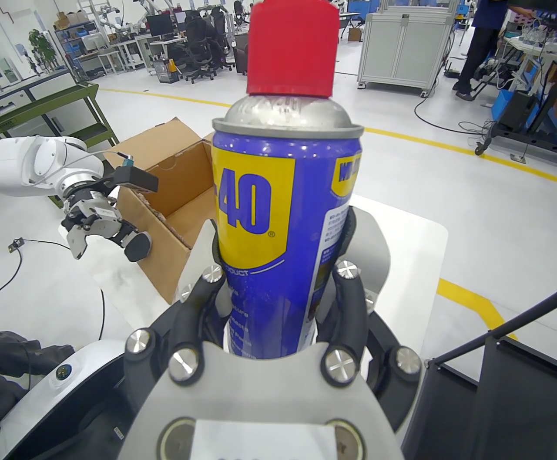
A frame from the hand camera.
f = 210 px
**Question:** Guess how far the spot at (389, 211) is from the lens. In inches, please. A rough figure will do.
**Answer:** I'd estimate 22 inches.

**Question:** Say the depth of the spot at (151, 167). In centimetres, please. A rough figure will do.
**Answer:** 51 centimetres, roughly.

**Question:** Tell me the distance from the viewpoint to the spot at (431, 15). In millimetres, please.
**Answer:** 1886 millimetres.

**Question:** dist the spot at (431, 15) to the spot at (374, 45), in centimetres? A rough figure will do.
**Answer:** About 68 centimetres.

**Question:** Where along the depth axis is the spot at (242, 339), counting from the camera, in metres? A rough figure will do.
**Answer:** Around 0.12 metres.

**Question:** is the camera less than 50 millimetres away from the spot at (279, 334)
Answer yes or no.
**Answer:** no

